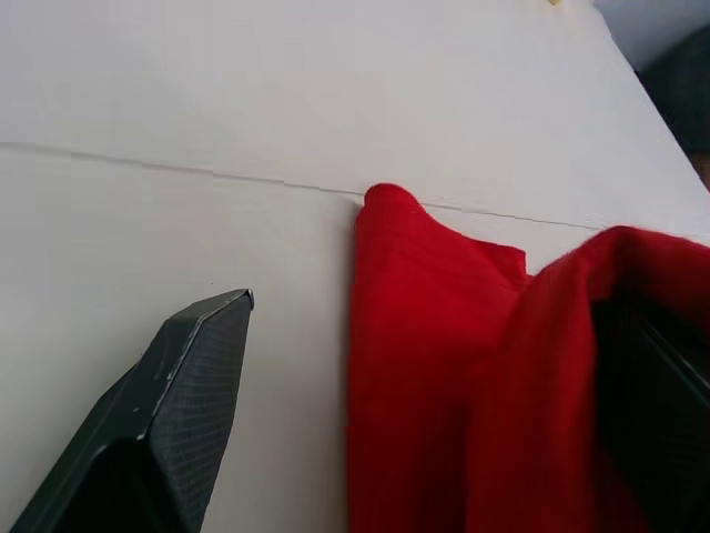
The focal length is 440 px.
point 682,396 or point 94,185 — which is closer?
point 682,396

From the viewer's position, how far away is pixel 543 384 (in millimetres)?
68

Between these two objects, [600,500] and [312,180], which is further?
[312,180]

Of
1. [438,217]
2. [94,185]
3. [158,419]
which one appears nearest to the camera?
[158,419]

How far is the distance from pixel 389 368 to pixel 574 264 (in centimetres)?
5.5

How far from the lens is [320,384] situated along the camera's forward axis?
0.104m

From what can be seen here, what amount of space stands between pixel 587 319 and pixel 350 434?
0.186ft

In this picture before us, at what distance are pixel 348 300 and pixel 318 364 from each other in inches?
0.89

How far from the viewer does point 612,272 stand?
2.89 inches

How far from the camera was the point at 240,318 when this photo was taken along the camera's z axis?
0.085 meters

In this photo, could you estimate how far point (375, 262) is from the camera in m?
0.128

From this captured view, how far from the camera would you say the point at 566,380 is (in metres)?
0.067

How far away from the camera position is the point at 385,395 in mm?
107

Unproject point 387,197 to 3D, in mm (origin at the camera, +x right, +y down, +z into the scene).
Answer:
(11, -22, 143)

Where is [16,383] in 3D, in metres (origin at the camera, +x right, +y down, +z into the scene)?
(-0.059, 0.021, 0.075)

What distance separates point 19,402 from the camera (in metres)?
0.074

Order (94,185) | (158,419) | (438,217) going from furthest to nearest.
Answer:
(438,217)
(94,185)
(158,419)

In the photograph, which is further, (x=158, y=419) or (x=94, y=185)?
(x=94, y=185)

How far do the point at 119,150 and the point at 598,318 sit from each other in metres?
0.112

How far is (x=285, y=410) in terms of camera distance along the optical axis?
0.095 m

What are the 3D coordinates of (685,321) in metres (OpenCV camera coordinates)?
(0.052, 0.009, 0.068)

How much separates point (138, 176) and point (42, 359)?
48mm
